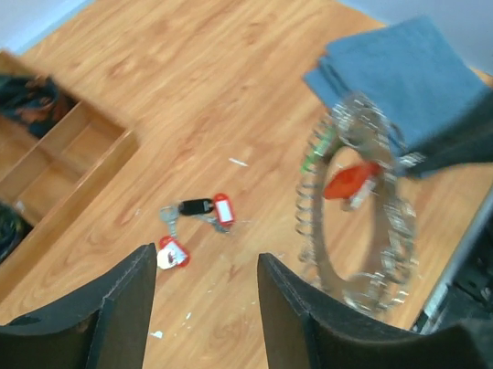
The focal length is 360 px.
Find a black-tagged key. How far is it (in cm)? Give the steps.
Pixel: (191, 207)
Edge pixels: (178, 208), (213, 205)
Apparent size = sqrt((213 - 178)^2 + (208 - 205)^2) = 35 px
Physical size: about 4.6 cm
Depth = focal length * physical size / apparent size = 360 * 4.6 / 35 = 47.3 cm
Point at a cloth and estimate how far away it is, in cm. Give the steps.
Pixel: (30, 100)
Edge pixels: (13, 120), (52, 81)
Apparent size = sqrt((52 - 13)^2 + (120 - 81)^2) = 55 px
Physical size: about 7.2 cm
Depth = focal length * physical size / apparent size = 360 * 7.2 / 55 = 47.1 cm
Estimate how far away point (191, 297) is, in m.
0.433
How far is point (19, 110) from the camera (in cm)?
44.9
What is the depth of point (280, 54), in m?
0.583
